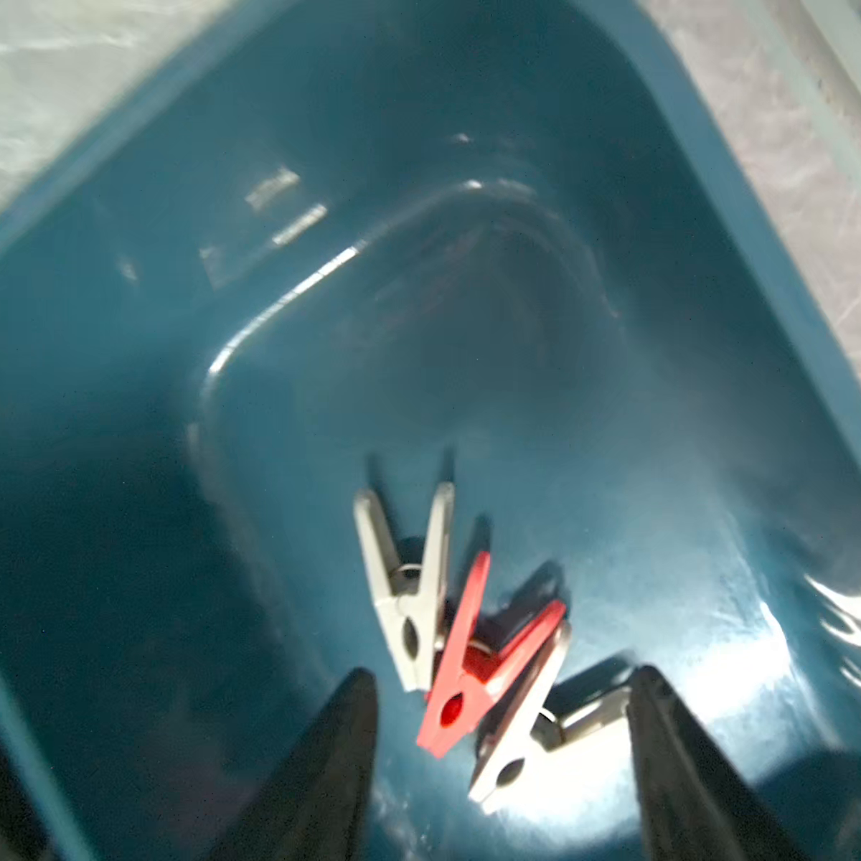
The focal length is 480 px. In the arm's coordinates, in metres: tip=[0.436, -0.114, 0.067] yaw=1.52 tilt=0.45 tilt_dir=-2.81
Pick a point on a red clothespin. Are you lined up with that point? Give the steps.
Red clothespin: at (469, 689)
Spot straight below the gripper: (521, 595)
Error right in the image ≈ -0.013 m
Error up in the image ≈ -0.022 m
Image right, in the arm's axes = (cos(yaw), sin(yaw)) = (cos(1.52), sin(1.52)) = (0.051, 0.999)
Image up, in the arm's axes = (-sin(yaw), cos(yaw)) = (-0.999, 0.051)
Move = error right × image right + error up × image up = -0.013 × (0.051, 0.999) + (-0.022) × (-0.999, 0.051) = (0.021, -0.014) m
New position = tip + move = (0.436, -0.114) + (0.021, -0.014) = (0.457, -0.128) m
Length of the move = √(0.021² + (-0.014)²) = 0.025 m
Lined up (within 0.02 m)? 0.025 ≥ 0.02, so no
